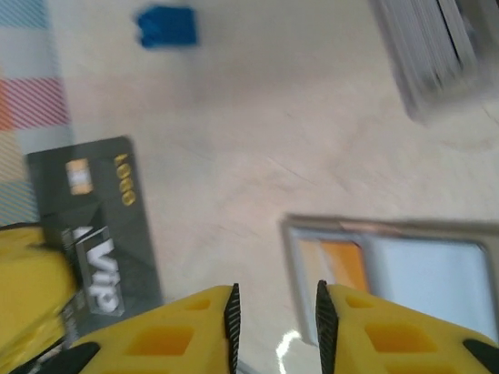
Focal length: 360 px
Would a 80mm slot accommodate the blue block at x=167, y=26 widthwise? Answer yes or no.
yes
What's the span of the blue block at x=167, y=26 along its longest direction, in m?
About 0.049m, I think.
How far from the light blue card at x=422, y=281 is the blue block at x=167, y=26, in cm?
About 26.8cm.
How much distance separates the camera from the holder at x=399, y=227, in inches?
I'd say 8.4in.
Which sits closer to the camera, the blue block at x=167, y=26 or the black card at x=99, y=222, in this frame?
The black card.
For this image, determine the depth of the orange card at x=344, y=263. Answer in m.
Roughly 0.249m from the viewpoint.
